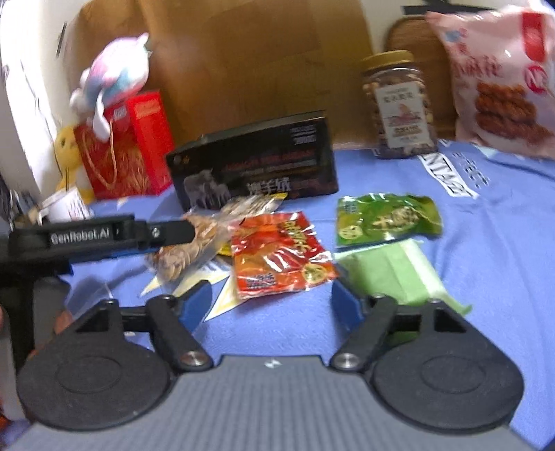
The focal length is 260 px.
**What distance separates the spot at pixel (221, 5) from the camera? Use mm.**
341 millimeters

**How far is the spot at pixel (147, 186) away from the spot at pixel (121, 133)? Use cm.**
11.6 centimeters

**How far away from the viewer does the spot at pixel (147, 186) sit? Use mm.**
449 millimeters

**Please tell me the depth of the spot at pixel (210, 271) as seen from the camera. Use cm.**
21.0 centimeters

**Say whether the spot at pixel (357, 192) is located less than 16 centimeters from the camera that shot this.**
nope

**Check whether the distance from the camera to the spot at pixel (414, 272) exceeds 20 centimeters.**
nope

